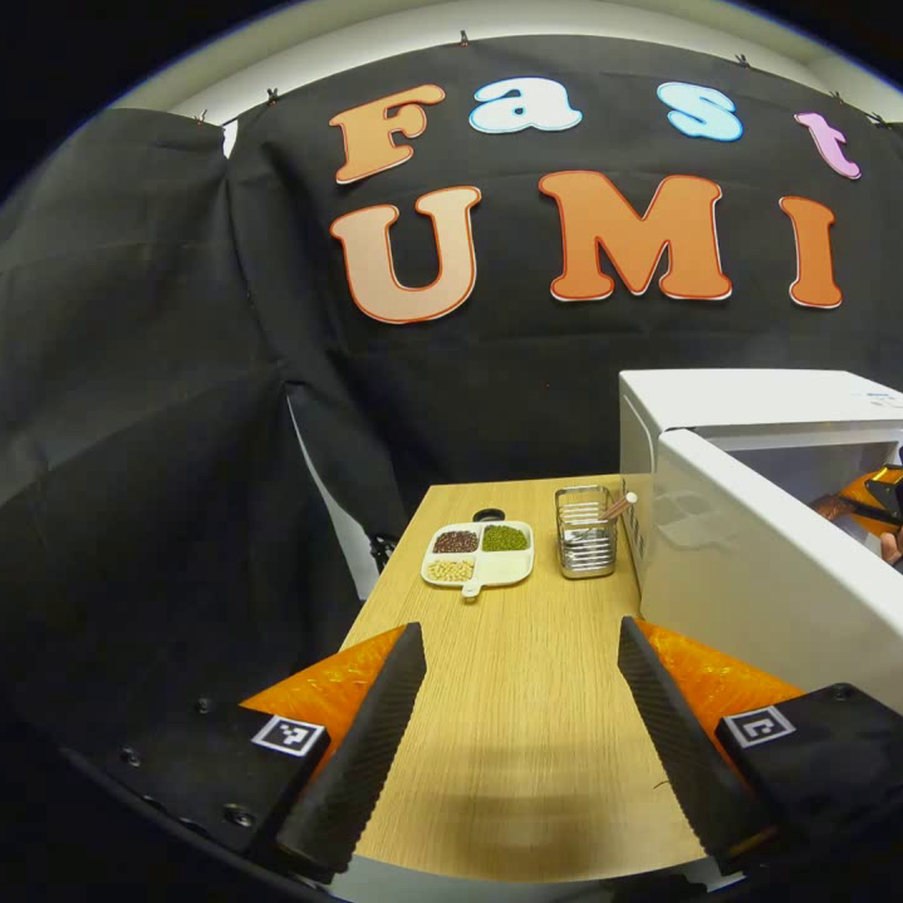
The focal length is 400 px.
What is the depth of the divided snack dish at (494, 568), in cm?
57.1
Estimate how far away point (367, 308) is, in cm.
75.0
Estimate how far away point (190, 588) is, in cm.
50.8
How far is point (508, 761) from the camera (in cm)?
25.6
